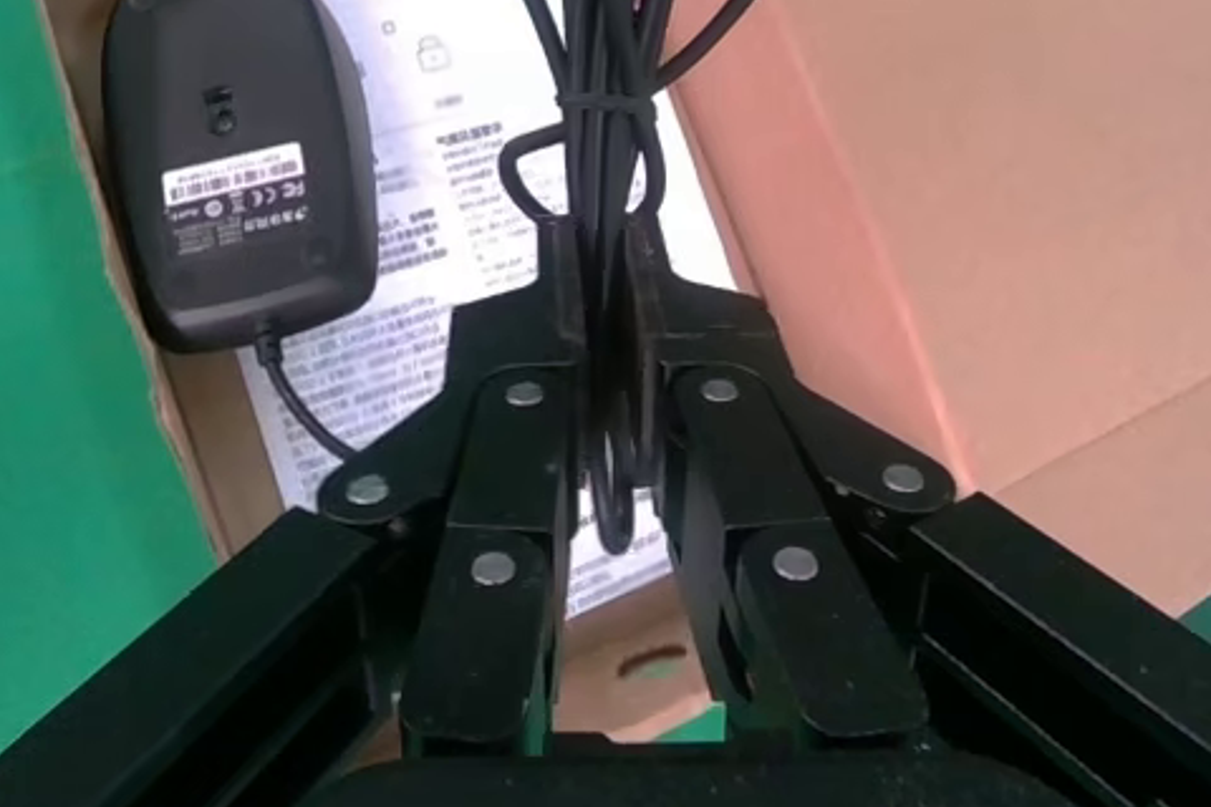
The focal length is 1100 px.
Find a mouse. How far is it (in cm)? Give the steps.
Location: (235, 145)
Opposite edges: (105, 166), (369, 139)
Span in the image = √((369 − 105)² + (166 − 139)²) = 265 px
Real span ≈ 6.3 cm
Depth = focal length × real span ÷ span in the image = 1100 × 6.3 ÷ 265 = 26.2 cm
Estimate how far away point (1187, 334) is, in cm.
32.1
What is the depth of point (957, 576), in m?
0.091
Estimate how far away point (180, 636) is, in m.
0.083
